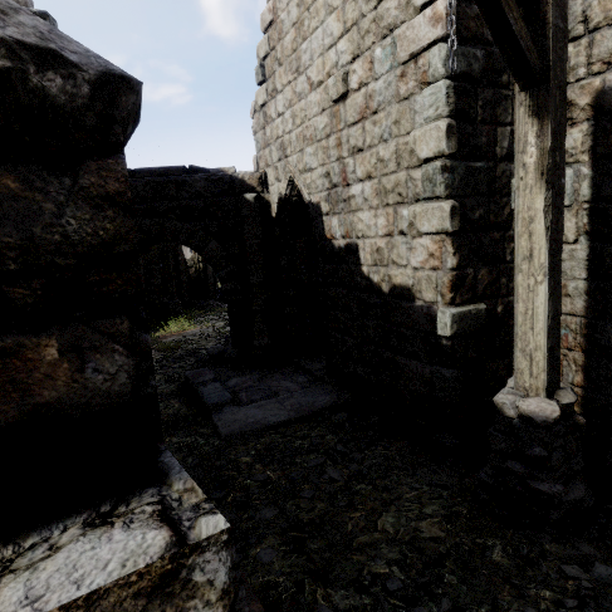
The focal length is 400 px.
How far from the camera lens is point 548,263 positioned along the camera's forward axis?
11.2 feet

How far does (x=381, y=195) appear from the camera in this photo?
5561 millimetres

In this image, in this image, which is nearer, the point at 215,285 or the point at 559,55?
the point at 559,55

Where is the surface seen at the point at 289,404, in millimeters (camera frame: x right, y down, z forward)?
(-279, 1651, 6828)

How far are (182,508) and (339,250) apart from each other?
233 inches

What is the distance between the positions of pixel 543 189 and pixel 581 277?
1.66 m

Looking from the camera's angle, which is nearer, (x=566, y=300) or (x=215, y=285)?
(x=566, y=300)

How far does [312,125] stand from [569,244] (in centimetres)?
449

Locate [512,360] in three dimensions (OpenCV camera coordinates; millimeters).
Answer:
(2740, 712, 5375)

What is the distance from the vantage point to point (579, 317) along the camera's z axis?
4.53 metres

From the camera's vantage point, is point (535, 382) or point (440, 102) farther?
point (440, 102)

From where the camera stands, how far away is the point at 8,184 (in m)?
1.08

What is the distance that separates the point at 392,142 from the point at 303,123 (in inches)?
103

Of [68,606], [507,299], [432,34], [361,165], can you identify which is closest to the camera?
[68,606]

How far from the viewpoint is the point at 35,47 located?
3.42ft

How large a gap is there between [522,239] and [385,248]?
2.25 meters

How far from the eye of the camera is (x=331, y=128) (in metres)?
6.44

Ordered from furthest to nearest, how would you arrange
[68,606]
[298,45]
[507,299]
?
[298,45] → [507,299] → [68,606]

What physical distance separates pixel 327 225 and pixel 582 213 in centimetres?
375

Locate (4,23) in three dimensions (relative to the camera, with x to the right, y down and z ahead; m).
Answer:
(-0.77, -0.72, 1.02)

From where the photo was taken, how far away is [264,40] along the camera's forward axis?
26.4 feet

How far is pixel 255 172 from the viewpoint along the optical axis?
8982 millimetres

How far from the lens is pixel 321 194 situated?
7036 millimetres
